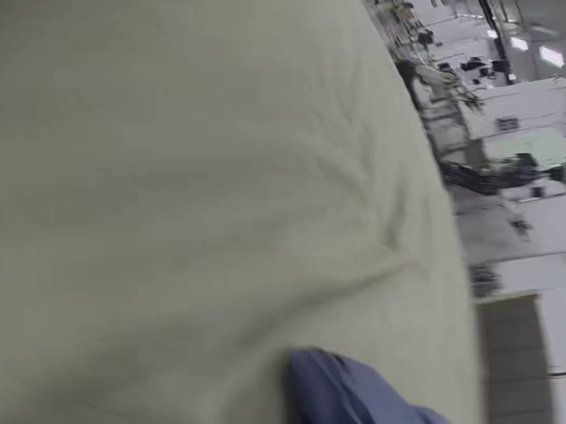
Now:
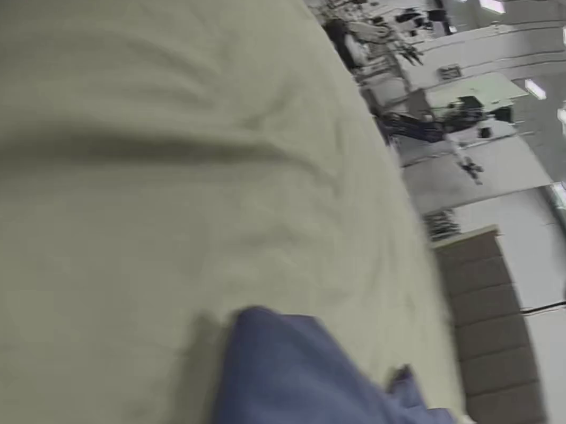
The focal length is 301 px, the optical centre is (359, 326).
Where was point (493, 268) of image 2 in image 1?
[530, 331]
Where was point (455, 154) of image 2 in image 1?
[507, 209]
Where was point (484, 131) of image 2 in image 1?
[537, 190]
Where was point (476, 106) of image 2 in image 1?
[532, 164]
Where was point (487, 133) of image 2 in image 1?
[539, 192]
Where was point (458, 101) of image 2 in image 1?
[515, 157]
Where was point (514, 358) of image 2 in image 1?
[538, 420]
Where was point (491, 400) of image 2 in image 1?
out of view
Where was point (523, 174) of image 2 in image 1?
out of view
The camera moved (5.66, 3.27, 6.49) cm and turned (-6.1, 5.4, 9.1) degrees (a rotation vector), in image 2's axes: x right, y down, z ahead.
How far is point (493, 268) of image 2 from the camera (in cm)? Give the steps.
Match in image 1: (530, 331)
Lens distortion: too large to triangulate
Depth by eye ≈ 135.5 cm
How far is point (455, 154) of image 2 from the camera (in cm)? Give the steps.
Match in image 1: (507, 209)
Lens distortion: too large to triangulate
Depth by eye ≈ 234.8 cm
